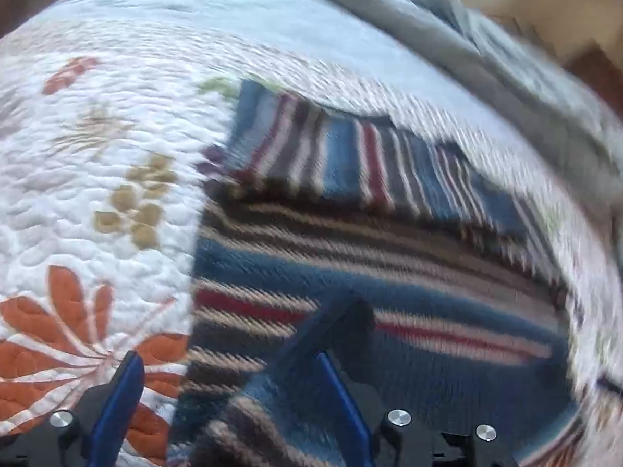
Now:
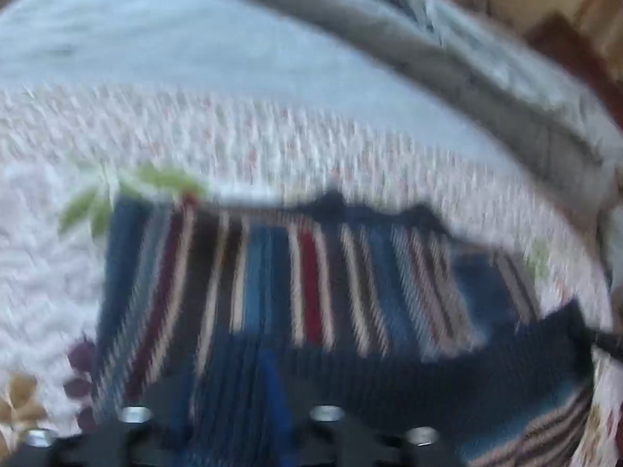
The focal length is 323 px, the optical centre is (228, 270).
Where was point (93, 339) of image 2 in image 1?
[221, 147]
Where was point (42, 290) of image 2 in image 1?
[181, 118]
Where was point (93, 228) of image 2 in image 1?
[222, 95]
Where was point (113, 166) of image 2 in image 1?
[232, 72]
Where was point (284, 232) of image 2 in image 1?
[354, 122]
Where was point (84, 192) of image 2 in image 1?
[215, 78]
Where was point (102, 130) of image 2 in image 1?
[221, 54]
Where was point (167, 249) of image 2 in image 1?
[277, 111]
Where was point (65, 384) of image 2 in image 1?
[197, 165]
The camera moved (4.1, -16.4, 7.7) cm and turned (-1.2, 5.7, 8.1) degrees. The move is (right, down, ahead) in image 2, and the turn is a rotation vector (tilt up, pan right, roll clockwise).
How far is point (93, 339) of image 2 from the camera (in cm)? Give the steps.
Same point in image 1: (221, 147)
Lens distortion: too large to triangulate
Estimated depth ≈ 20.2 cm
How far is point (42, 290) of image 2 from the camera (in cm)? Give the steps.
Same point in image 1: (181, 118)
Lens distortion: too large to triangulate
Estimated depth ≈ 20.8 cm
